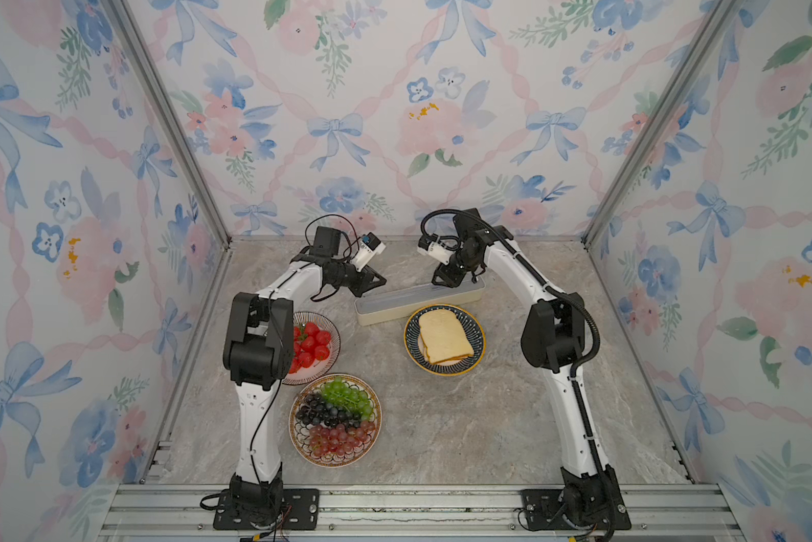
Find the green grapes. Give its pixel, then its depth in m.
(338, 392), 0.880 m
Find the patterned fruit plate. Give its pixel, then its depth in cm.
(299, 435), 83.2 cm
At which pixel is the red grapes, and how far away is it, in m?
(339, 440), 0.806 m
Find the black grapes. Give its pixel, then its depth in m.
(314, 410), 0.849 m
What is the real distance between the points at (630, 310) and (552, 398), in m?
0.559
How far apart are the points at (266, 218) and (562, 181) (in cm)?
90.2
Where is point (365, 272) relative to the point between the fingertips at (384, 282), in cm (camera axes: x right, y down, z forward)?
-4.4, -2.4, -10.1
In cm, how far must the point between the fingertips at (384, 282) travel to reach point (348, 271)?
13.0
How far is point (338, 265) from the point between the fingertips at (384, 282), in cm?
15.4
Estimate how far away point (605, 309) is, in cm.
107.2
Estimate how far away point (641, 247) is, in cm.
103.4
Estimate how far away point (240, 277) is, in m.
1.141
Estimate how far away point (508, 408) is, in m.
0.893
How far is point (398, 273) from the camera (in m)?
1.149
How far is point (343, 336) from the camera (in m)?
1.017
